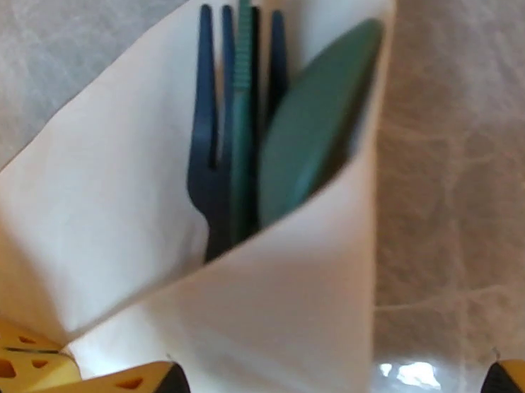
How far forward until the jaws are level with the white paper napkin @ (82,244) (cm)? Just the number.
3.1
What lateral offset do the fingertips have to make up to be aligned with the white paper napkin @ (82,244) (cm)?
left by 6.8
